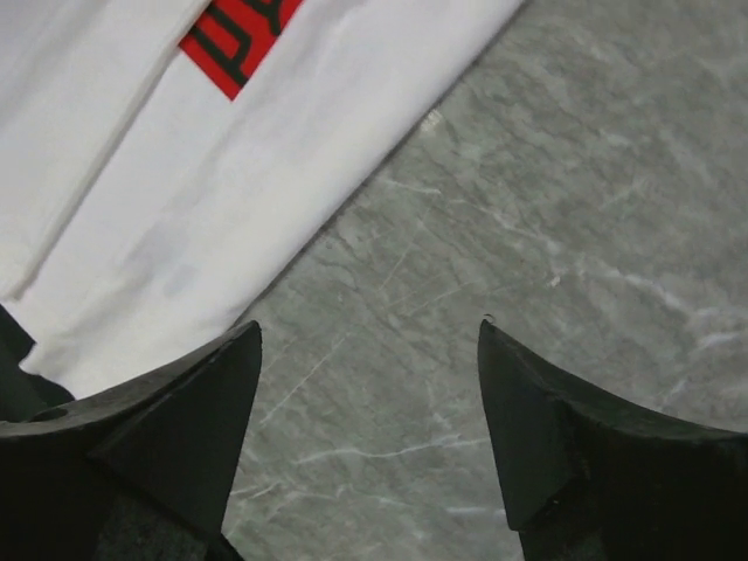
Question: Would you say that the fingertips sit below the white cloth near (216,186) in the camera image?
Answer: Yes.

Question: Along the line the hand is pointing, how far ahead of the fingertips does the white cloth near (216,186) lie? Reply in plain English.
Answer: Ignoring sideways offset, the white cloth near (216,186) is ahead of the fingertips along the tool axis by 148 mm.

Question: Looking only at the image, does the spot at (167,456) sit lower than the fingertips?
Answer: Yes.

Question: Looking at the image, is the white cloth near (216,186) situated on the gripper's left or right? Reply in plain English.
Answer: In the photo, the white cloth near (216,186) is found to the left of the gripper.

